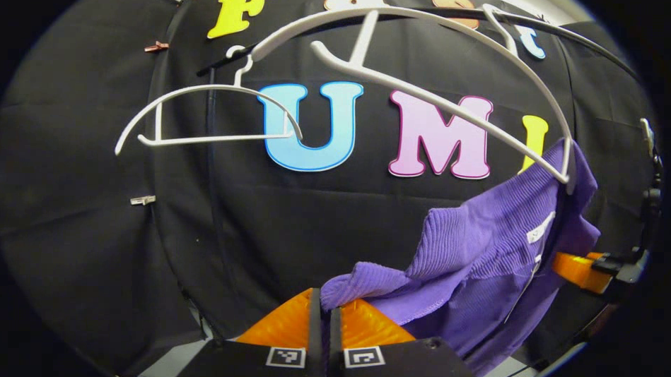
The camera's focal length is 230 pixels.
Operator: What's the distance from my viewpoint to pixel 426,149?
Robot: Pixel 426,149 sits about 633 mm away.
Operator: Taking pixel 457,150 as the closer one, how much farther is pixel 286,294?
Robot: 182 mm behind.
Operator: I'd like the distance from the camera to pixel 363,146.
Robot: That's 655 mm.
Operator: What's the spatial distance between pixel 286,294 and pixel 457,150?
Robot: About 870 mm, straight-line.
Operator: Find the distance between pixel 363,146 and pixel 282,211.
Robot: Roughly 344 mm.
Operator: Estimate the distance between the camera and pixel 218,25.
Robot: Somewhere near 574 mm.
